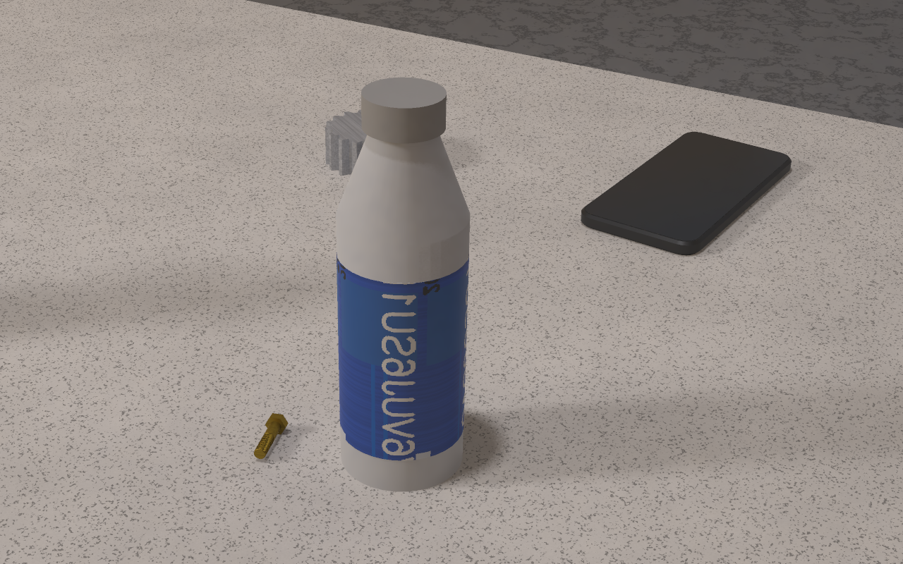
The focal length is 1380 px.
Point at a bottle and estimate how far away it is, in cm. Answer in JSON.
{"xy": [402, 294], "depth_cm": 49.4}
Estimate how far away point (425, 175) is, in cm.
48.3
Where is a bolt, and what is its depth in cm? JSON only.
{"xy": [270, 434], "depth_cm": 55.8}
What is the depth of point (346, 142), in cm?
78.6
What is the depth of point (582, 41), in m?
3.226
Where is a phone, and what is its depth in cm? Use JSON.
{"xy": [686, 192], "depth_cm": 76.5}
